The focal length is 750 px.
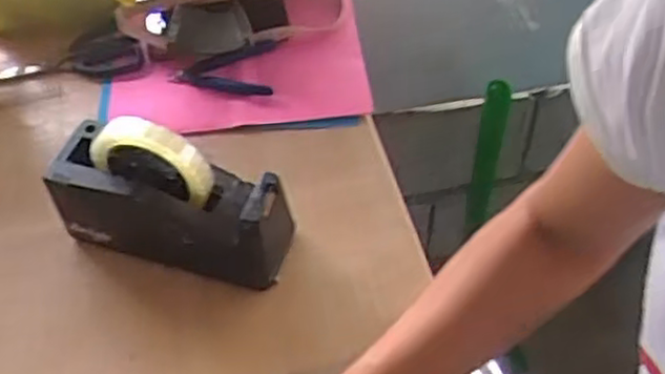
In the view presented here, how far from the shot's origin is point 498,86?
3.863 ft

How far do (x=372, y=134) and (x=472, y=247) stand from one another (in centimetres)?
32.3

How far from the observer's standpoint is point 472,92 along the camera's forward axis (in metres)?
1.299

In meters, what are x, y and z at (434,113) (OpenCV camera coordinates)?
(0.182, -0.130, 1.347)

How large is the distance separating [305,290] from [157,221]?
0.478 feet

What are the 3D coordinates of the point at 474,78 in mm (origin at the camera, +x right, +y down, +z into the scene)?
(237, -181, 1259)

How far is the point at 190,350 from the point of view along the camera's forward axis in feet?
2.101

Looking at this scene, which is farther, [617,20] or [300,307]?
[300,307]

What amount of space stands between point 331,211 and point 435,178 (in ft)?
2.593

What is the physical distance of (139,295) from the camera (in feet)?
2.220

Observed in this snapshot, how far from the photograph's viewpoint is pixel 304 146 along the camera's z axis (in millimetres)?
795

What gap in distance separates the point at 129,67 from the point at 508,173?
0.909 metres

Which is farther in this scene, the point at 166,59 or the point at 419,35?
the point at 419,35

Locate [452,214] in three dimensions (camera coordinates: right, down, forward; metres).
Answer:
(0.249, 0.058, 1.571)

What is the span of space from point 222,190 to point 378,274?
162 millimetres

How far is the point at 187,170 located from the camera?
0.629 m

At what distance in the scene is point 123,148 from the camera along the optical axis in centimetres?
63.6

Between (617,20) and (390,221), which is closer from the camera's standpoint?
(617,20)

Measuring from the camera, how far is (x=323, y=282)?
685mm

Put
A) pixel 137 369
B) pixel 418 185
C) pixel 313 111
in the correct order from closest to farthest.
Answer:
pixel 137 369, pixel 313 111, pixel 418 185

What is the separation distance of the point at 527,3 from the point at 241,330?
2.419 feet

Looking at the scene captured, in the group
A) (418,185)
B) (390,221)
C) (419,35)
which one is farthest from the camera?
(418,185)

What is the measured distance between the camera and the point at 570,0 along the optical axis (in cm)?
115.6
